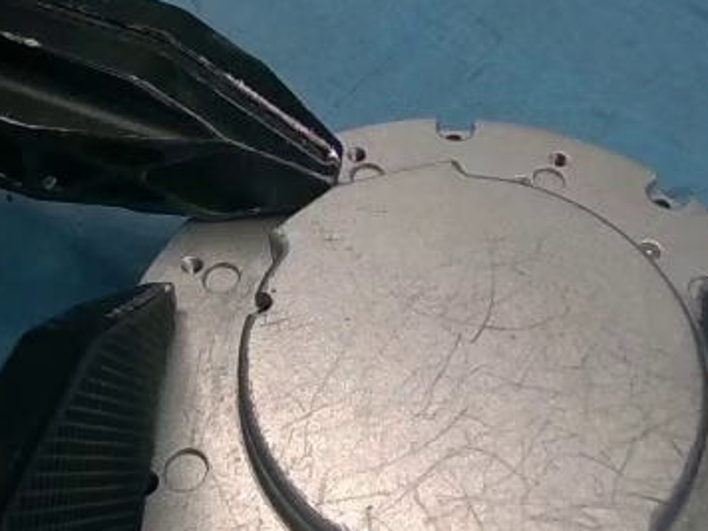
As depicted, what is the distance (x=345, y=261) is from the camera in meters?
0.10

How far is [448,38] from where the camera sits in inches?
7.73

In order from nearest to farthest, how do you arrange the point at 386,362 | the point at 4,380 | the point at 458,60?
the point at 4,380, the point at 386,362, the point at 458,60

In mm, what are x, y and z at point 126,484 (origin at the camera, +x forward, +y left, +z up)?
(83, 24, -23)

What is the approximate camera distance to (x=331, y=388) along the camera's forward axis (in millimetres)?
92

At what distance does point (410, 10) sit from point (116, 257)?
0.10 m

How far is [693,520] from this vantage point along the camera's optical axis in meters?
0.09

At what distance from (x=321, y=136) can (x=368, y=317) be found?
1.27 inches

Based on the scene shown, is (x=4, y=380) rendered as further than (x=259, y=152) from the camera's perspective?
No

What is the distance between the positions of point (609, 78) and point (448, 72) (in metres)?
0.04

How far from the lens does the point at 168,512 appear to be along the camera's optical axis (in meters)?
0.09

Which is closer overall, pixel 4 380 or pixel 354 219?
pixel 4 380

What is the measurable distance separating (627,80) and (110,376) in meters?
0.16

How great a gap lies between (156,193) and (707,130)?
0.14 metres

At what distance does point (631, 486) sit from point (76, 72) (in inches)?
3.28

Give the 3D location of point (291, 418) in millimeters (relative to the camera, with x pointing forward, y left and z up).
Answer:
(89, 7, -17)

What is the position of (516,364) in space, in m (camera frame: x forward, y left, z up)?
(0.093, -0.019, -0.012)

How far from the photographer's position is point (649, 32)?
0.20 metres

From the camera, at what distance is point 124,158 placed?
105 mm

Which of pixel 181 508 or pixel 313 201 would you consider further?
pixel 313 201

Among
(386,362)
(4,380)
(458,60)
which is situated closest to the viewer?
(4,380)

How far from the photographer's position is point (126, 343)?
3.31 inches

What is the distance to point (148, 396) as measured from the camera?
0.09 metres
